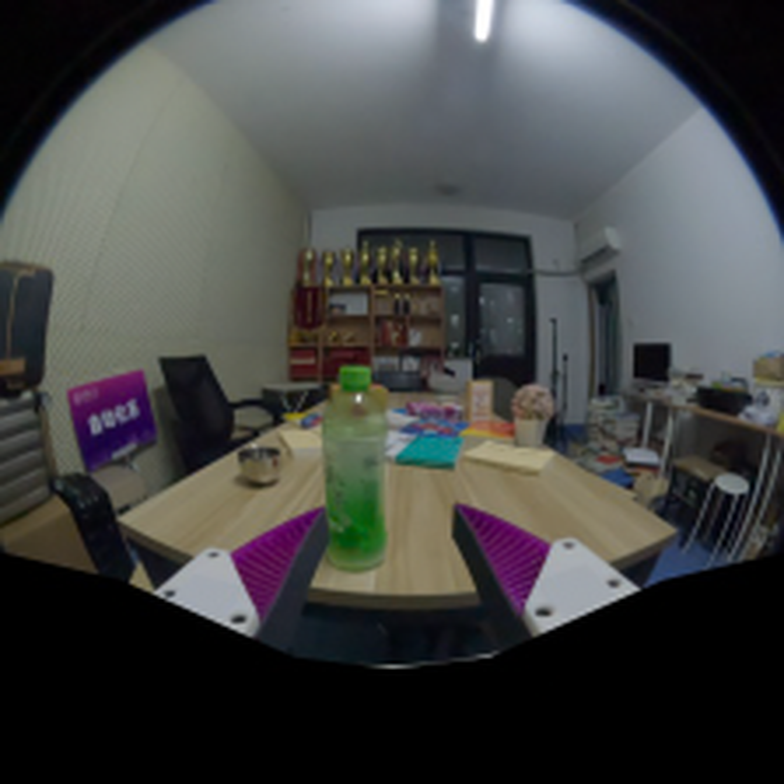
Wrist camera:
Of the small round metal cup and the green plastic bottle, the lower depth value goes to the green plastic bottle.
The width across the green plastic bottle works out to 5 centimeters.
